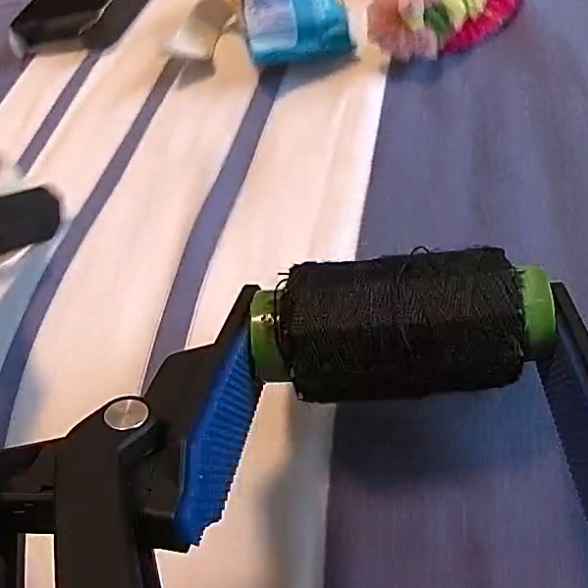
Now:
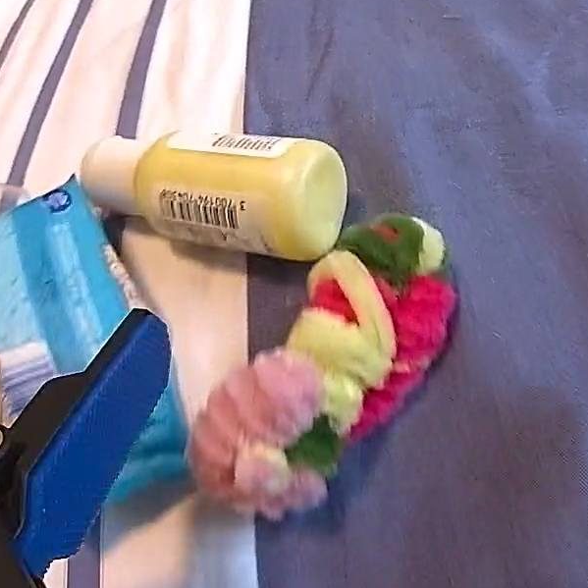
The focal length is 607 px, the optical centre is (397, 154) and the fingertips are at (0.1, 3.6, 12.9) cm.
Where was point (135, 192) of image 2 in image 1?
out of view
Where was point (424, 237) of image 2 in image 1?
out of view
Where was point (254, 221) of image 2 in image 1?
out of view
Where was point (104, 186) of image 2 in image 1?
out of view
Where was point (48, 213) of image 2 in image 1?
out of view
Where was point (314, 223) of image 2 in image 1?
out of view
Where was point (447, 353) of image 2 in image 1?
[514, 19]
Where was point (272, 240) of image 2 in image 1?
out of view
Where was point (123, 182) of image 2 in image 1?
out of view
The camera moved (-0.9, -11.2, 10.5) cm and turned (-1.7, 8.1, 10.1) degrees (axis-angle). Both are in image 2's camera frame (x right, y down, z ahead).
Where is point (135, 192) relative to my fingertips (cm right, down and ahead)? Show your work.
Match in image 1: out of view, so can't triangulate
Estimated depth ≈ 16.2 cm
Right of the camera ≈ -7.5 cm
Down from the camera ≈ 1.1 cm
Offset = (right, down, depth) − fingertips = (-7.5, 1.1, 16.2) − (0.1, 3.6, 12.9) = (-7.6, -2.5, 3.3) cm
If I closed now, would that point be between the fingertips? no
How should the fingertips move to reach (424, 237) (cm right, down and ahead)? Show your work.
Match in image 1: out of view, so can't triangulate
Estimated depth ≈ 13.6 cm
Right of the camera = (x − centre x) × depth ÷ focal length = (424 − 397) × 13.6 ÷ 607 = 0.6 cm
Down from the camera = (y − centre y) × depth ÷ focal length = (237 − 154) × 13.6 ÷ 607 = 1.9 cm
Offset = (right, down, depth) − fingertips = (0.6, 1.9, 13.6) − (0.1, 3.6, 12.9) = (0.5, -1.7, 0.7) cm
If I closed now, would that point be between the fingertips? maybe
